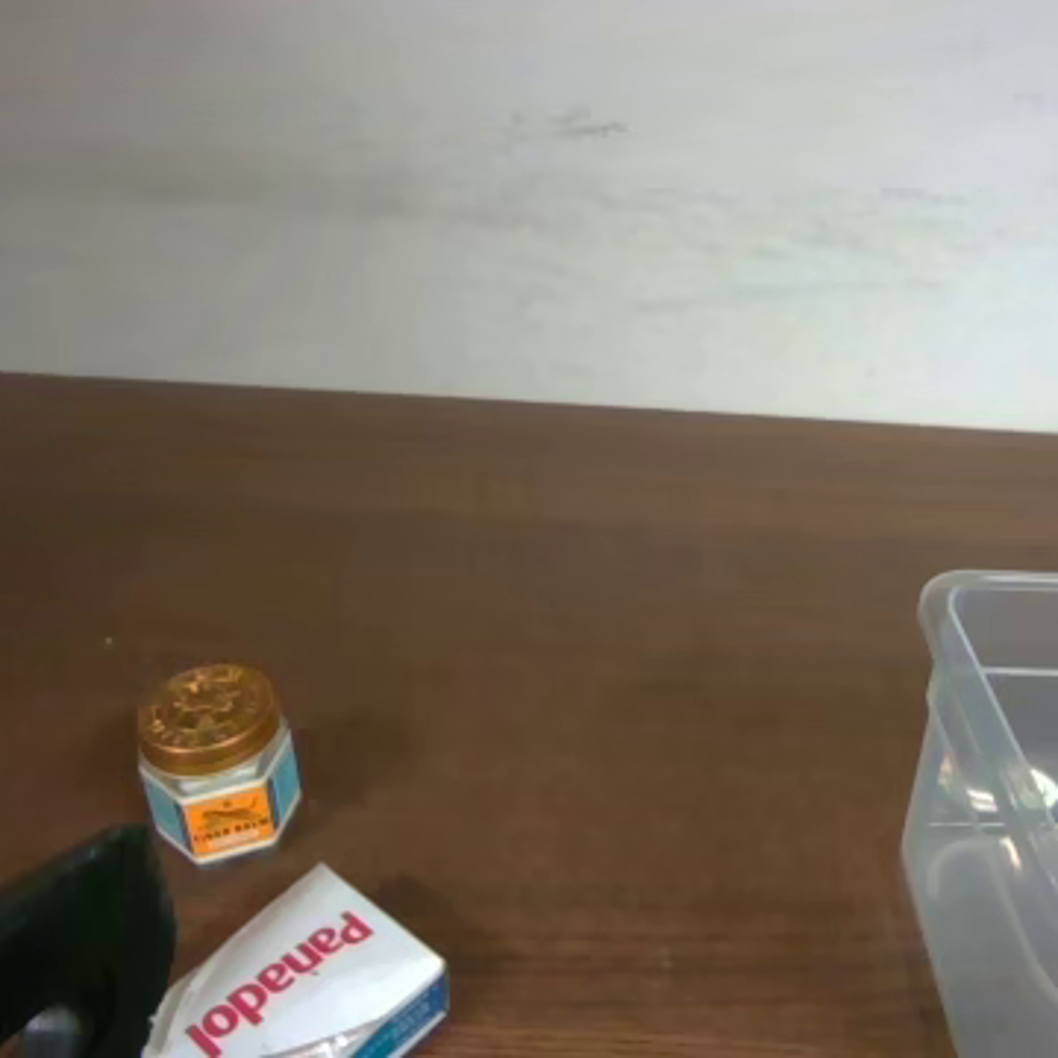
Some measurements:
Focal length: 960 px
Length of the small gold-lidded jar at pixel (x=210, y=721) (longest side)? 5.8 cm
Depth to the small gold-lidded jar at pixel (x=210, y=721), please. 27.6 cm
